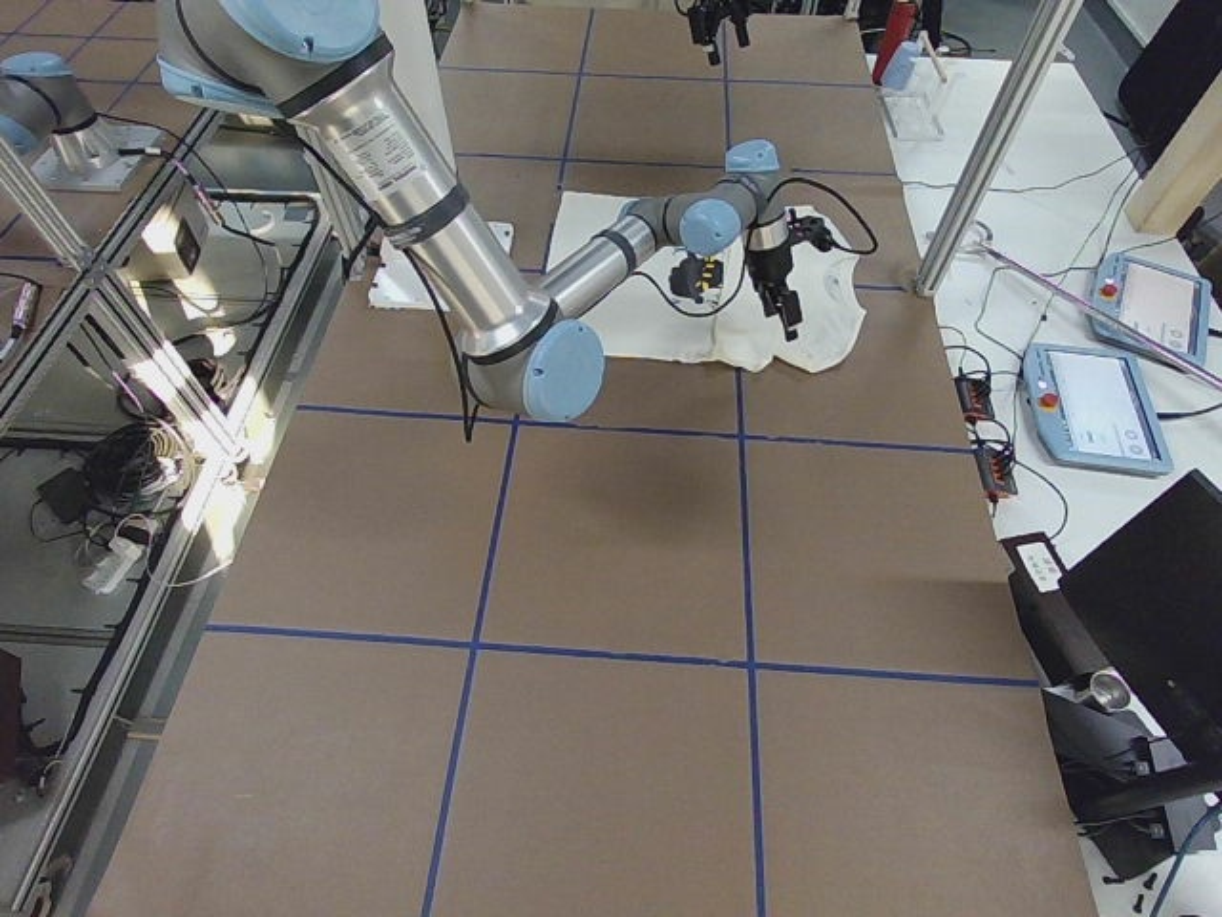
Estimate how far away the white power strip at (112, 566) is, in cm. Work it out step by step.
Edges: (93, 590), (131, 541)
Physical size ~ 16.4 cm
Size in the image = sqrt((131 - 93)**2 + (590 - 541)**2) = 62 px
Focal length ~ 710 px
Distance from the camera = focal length * physical size / size in the image = 710 * 16.4 / 62 = 187.8 cm
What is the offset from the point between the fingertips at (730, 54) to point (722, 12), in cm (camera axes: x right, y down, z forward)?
-2.2, -4.7, -5.1
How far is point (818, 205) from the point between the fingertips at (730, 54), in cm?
43.5
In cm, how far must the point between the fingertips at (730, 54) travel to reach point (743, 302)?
45.6
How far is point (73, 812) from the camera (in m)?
1.591
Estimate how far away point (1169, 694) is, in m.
0.895
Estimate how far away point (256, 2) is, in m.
0.518
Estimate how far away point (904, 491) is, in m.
1.174
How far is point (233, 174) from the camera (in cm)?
306.1
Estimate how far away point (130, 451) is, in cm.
204.0
